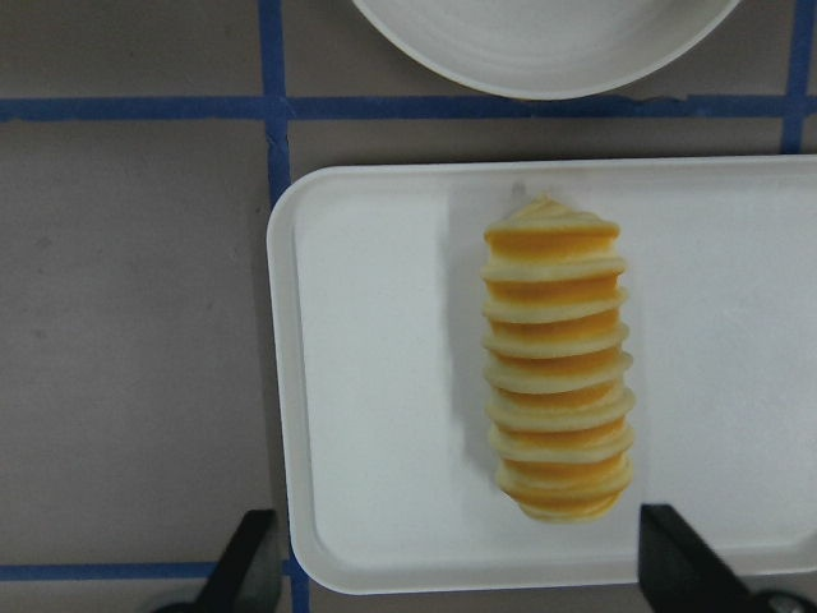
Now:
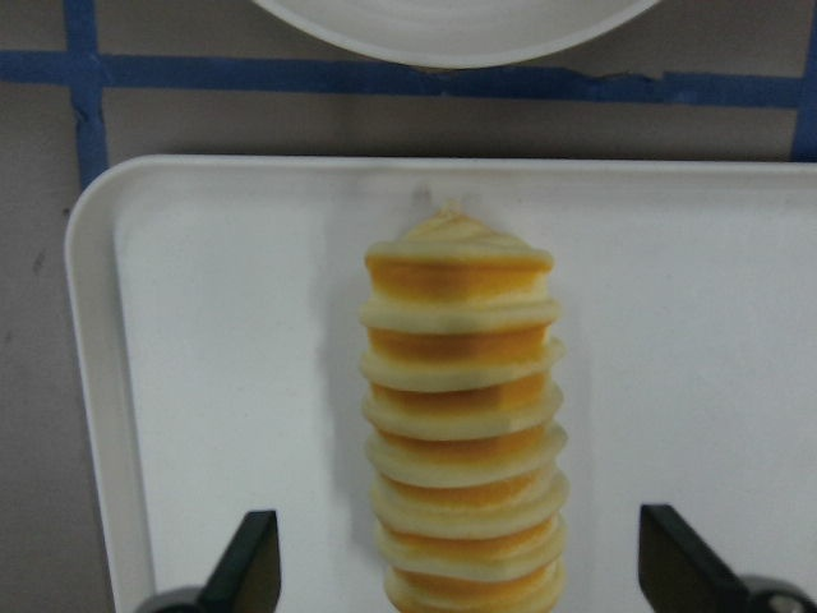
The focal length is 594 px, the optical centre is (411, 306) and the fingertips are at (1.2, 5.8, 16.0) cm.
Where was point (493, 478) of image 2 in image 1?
[585, 384]
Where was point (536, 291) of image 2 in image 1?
[610, 250]
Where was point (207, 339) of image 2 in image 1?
[360, 301]
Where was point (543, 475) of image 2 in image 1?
[618, 384]
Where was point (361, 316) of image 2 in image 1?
[484, 274]
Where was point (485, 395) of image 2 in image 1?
[578, 324]
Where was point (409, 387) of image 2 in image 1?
[525, 320]
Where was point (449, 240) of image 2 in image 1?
[549, 217]
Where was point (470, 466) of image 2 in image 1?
[569, 376]
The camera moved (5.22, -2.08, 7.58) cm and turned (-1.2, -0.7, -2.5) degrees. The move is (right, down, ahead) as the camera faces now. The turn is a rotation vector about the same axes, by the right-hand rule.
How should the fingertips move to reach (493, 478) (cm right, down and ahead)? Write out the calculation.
Same point in image 1: (585, 384)
Lens distortion: small
With the camera's turn undone = (585, 384) rotated by (1.2, 0.7, 2.5) degrees = (589, 379)
Shift in y = 379 - 478 = -99 px
Pixels from centre = 379 - 306 = 73 px
Depth = (focal length * move down - pixels from centre * move ahead) / shift = (594 * (-2.08) - 73 * 7.58) / (-99) = (-1235.52 - 553.34) / (-99) = -1788.86 / (-99) = 18.1 cm
Right of the camera = (x - centre x) * depth / focal length = (493 - 411) * 18.1 / 594 = 2.5 cm
Down from the camera = (y - centre y) * depth / focal length = (478 - 306) * 18.1 / 594 = 5.2 cm
Offset = (right, down, depth) - fingertips = (2.5, 5.2, 18.1) - (1.2, 5.8, 16.0) = (1.3, -0.6, 2.1) cm
If I closed now, would that point be between the fingertips? no
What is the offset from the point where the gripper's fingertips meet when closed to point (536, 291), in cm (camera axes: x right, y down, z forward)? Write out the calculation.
Same point in image 1: (610, 250)
Lens distortion: small
With the camera's turn undone = (610, 250) rotated by (1.2, 0.7, 2.5) degrees = (621, 246)
Shift in x = 621 - 536 = 85 px
Pixels from centre = 621 - 411 = 210 px
Depth = (focal length * move right - pixels from centre * move ahead) / shift = (594 * 5.22 - 210 * 7.58) / 85 = (3100.68 - 1591.8) / 85 = 1508.88 / 85 = 17.8 cm
Right of the camera = (x - centre x) * depth / focal length = (536 - 411) * 17.8 / 594 = 3.7 cm
Down from the camera = (y - centre y) * depth / focal length = (291 - 306) * 17.8 / 594 = -0.4 cm
Offset = (right, down, depth) - fingertips = (3.7, -0.4, 17.8) - (1.2, 5.8, 16.0) = (2.5, -6.2, 1.8) cm
If I closed now, would that point be between the fingertips? no
